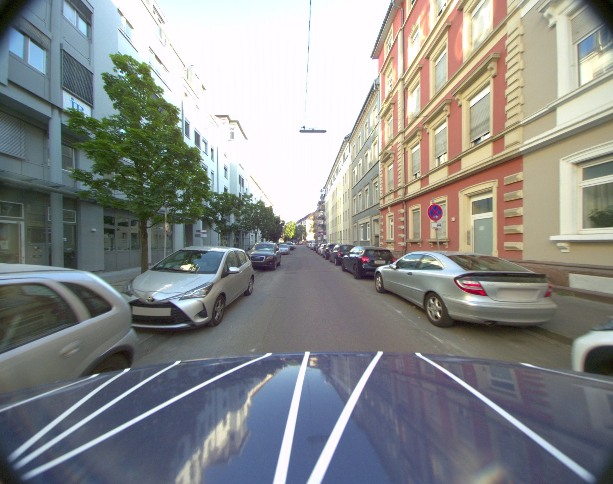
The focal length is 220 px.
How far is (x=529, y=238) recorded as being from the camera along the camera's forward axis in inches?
251

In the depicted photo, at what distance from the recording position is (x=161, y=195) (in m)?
7.25

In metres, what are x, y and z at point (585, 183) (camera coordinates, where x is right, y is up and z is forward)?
(7.01, 1.52, 5.42)

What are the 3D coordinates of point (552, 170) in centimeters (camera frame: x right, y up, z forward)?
(653, 197, 574)

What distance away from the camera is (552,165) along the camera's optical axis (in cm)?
575

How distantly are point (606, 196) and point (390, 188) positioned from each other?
11.2 meters

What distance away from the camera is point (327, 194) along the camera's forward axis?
54.1 metres

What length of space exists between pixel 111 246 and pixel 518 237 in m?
17.6

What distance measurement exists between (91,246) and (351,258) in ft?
40.6

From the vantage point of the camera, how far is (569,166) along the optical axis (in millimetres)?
5411

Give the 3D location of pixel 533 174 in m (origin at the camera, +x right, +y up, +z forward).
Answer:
(6.53, 2.02, 6.24)

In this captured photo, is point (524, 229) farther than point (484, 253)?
No

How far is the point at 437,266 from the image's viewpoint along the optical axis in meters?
4.26

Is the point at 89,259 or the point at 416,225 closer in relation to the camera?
the point at 89,259

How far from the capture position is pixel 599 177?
17.6 ft

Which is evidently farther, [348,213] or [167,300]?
[348,213]

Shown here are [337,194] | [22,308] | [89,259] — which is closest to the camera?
[22,308]

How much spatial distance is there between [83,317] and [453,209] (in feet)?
37.9

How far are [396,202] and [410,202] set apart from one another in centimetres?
110

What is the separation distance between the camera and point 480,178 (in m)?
8.06

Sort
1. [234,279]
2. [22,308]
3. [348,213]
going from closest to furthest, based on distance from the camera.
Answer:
[22,308], [234,279], [348,213]

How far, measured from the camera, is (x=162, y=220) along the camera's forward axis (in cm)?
988

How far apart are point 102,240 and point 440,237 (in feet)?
55.3
